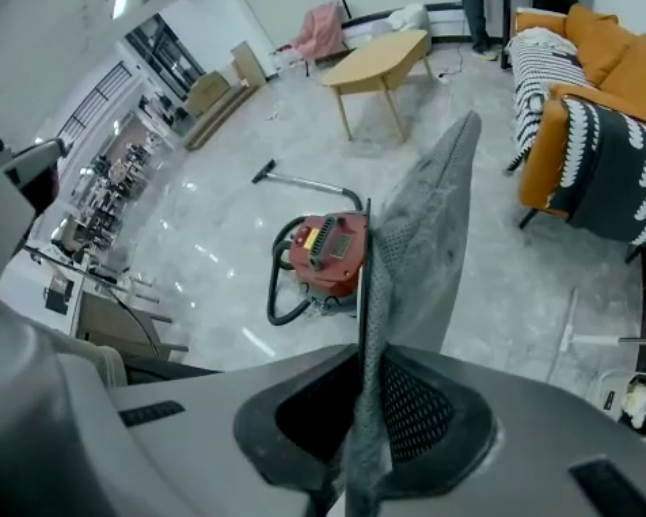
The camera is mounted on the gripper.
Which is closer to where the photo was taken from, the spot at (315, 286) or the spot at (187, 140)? The spot at (315, 286)
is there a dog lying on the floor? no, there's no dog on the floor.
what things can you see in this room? a vacuum cleaner, a wooden table, a sofa with cushions and throws, a grey cloth in the gripper, a pink cloth
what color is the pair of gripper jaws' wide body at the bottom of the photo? grey
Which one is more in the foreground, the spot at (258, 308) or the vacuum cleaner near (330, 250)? The vacuum cleaner near (330, 250)
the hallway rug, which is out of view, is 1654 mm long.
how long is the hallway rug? the hallway rug is 1654 mm long.
